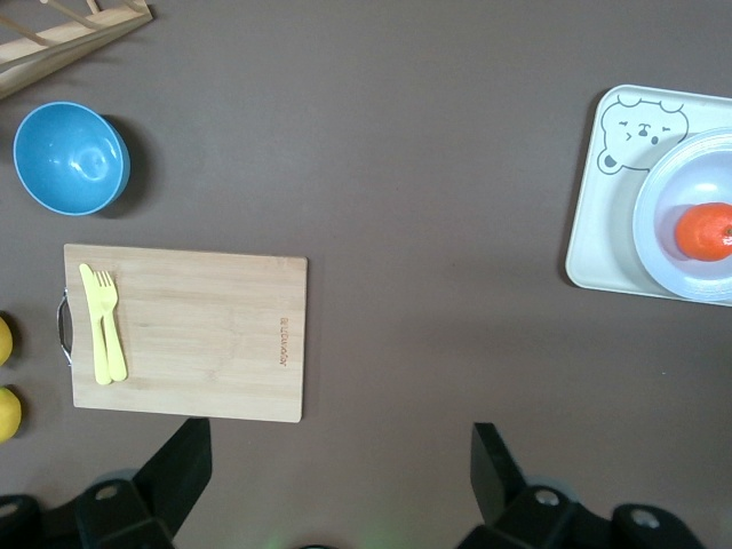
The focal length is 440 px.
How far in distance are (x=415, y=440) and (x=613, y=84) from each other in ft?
1.827

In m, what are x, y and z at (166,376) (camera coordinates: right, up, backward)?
(-0.289, -0.139, -0.628)

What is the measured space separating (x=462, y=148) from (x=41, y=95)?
0.556 metres

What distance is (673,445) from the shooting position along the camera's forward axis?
0.649 meters

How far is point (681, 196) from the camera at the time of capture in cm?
58.7

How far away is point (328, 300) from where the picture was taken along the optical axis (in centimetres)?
61.8

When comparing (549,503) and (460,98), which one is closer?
(549,503)

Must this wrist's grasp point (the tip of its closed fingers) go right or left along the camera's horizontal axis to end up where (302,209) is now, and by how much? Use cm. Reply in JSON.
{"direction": "left", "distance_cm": 8.0}

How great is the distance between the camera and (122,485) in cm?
11.1

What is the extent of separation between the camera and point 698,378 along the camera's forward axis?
0.632m

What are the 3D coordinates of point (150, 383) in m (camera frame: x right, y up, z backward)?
(-0.314, -0.149, -0.630)

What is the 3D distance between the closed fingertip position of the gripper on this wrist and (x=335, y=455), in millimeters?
535

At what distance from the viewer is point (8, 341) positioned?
2.009 feet

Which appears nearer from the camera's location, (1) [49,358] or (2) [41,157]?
(2) [41,157]

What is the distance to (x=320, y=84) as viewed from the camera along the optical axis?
0.570 meters

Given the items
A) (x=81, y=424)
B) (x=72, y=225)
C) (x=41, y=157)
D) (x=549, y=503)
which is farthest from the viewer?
(x=81, y=424)

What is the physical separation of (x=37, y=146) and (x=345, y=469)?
23.64 inches

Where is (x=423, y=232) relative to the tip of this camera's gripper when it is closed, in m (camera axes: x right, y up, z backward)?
(0.084, 0.125, -0.438)

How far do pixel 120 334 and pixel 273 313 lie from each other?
0.220 m

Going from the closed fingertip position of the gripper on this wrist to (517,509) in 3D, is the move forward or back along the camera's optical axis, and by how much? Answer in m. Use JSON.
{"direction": "back", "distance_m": 0.060}

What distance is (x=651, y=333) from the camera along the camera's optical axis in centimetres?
62.2

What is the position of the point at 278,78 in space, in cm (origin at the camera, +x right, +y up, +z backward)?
(-11.7, 25.9, -56.9)

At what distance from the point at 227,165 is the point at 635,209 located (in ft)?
1.798

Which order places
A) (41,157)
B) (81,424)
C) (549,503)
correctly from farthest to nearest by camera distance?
(81,424), (41,157), (549,503)

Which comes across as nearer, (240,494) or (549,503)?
(549,503)

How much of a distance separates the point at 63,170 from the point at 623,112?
0.731 metres

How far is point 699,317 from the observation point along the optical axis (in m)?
0.618
